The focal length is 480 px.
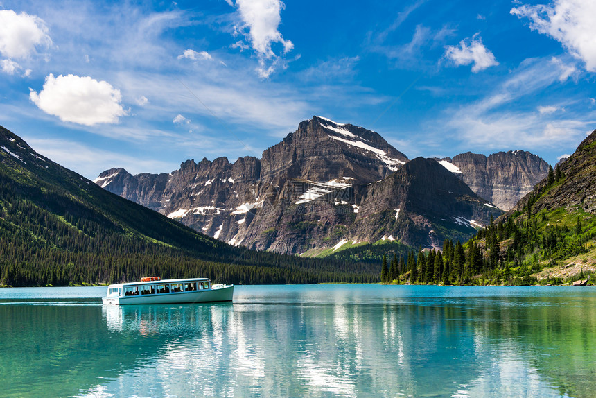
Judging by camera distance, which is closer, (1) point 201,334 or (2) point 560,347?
(2) point 560,347

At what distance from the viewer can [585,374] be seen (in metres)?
34.9

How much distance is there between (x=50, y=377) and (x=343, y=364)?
895 inches

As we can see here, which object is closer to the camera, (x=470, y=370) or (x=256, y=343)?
(x=470, y=370)

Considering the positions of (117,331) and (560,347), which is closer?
(560,347)

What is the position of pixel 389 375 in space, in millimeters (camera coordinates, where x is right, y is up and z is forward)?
(6784, -13129, 36062)

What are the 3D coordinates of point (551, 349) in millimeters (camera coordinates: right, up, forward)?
(23642, -14030, 45094)

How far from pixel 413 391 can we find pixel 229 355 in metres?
20.0

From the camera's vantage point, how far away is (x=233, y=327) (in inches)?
2672

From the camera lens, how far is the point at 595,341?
4844 cm

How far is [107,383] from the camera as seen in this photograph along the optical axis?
34688mm

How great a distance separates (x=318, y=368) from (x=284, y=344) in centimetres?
1263

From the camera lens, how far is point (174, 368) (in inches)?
1560

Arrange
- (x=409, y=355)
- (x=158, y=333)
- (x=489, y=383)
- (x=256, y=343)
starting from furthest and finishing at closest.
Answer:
(x=158, y=333), (x=256, y=343), (x=409, y=355), (x=489, y=383)

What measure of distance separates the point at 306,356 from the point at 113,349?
67.9 ft

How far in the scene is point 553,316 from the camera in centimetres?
7269

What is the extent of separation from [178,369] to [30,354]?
56.6 ft

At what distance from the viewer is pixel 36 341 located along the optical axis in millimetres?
54812

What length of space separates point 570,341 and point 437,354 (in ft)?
51.4

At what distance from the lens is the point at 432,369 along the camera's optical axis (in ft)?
125

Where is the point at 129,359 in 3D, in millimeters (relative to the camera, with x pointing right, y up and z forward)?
(-15318, -14623, 44156)

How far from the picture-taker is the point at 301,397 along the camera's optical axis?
99.1 feet

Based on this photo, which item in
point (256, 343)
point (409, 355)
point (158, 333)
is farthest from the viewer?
point (158, 333)
